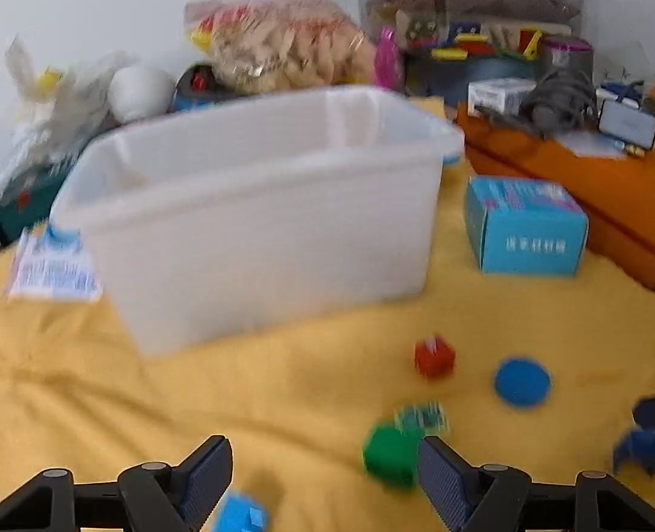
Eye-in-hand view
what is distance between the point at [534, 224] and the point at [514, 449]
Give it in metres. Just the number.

0.199

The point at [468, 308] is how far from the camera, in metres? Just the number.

0.342

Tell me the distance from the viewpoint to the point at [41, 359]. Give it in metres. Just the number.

0.306

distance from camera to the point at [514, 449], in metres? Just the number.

0.233

